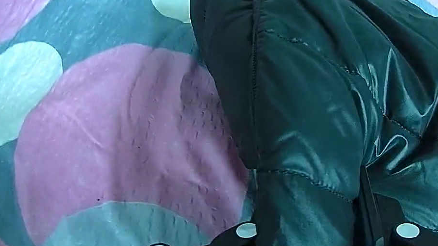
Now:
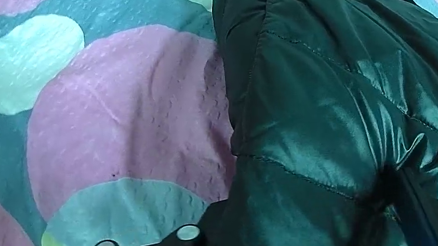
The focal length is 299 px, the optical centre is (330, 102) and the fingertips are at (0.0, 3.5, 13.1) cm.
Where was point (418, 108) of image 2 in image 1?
[398, 109]
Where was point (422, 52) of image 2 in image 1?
[406, 50]
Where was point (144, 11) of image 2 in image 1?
[119, 30]
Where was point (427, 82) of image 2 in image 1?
[410, 82]
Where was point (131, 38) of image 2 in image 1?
[108, 59]
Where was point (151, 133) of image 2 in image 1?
[131, 155]
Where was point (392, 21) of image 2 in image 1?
[377, 18]
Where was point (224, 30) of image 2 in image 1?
[207, 36]
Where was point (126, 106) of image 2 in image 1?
[107, 130]
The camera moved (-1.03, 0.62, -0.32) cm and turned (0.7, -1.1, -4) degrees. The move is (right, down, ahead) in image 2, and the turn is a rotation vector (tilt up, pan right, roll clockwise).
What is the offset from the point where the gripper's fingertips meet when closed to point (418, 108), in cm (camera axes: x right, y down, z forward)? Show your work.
Match in image 1: (398, 109)
Lens distortion: too large to triangulate
Depth by eye ≈ 13.8 cm
Right of the camera = (x - centre x) * depth / focal length = (418 - 330) * 13.8 / 299 = 4.1 cm
Down from the camera = (y - centre y) * depth / focal length = (108 - 102) * 13.8 / 299 = 0.3 cm
Offset = (right, down, depth) - fingertips = (4.1, 0.3, 13.8) - (0.0, 3.5, 13.1) = (4.1, -3.2, 0.7) cm
Would closing now pinch that exact spot? no
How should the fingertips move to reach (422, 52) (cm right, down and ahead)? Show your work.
Match in image 1: (406, 50)
Lens distortion: too large to triangulate
Depth by eye ≈ 16.2 cm
Right of the camera ≈ 5.2 cm
Down from the camera ≈ -2.8 cm
Offset = (right, down, depth) - fingertips = (5.2, -2.8, 16.2) - (0.0, 3.5, 13.1) = (5.2, -6.3, 3.1) cm
Would closing now pinch that exact spot? no
